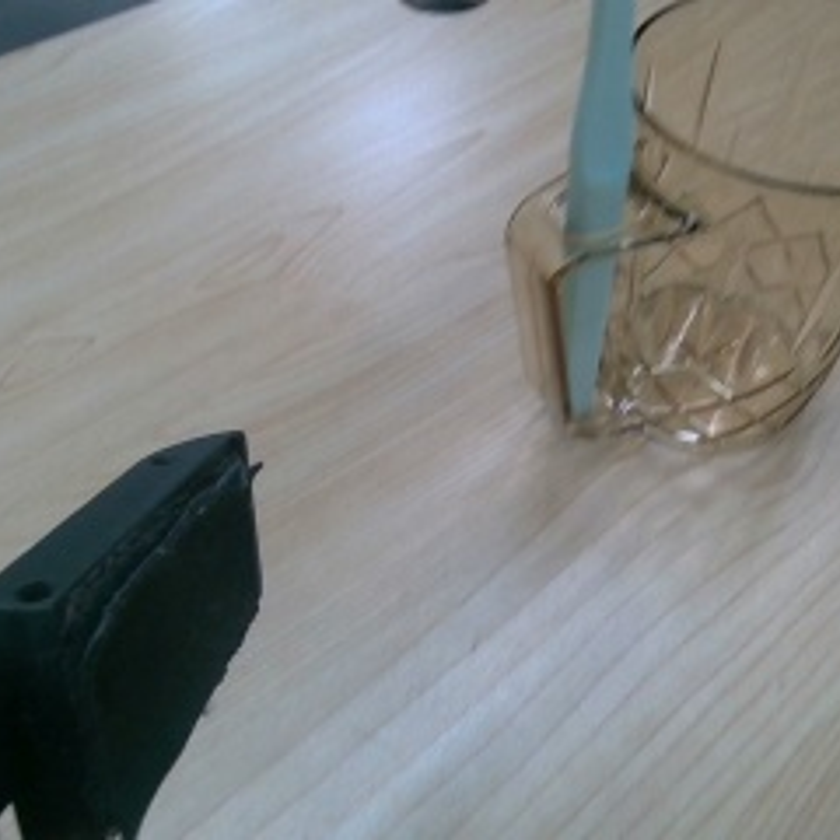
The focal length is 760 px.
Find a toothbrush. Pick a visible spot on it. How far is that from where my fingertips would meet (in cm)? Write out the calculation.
Where the fingertips would meet: pixel (569, 470), depth ~ 11.4 cm
Toothbrush: pixel (603, 106), depth ~ 13.8 cm
Ahead = object depth - fingertip depth = 13.8 - 11.4 = 2.4 cm
Right of the fingertips ~ 0.9 cm
Down from the fingertips ~ -6.5 cm
Total distance = sqrt(ahead**2 + right**2 + down**2) = sqrt(2.4**2 + 0.9**2 + (-6.5)**2) = 7.0 cm
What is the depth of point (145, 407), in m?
0.237
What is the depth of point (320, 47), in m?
0.351
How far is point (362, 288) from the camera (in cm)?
26.6
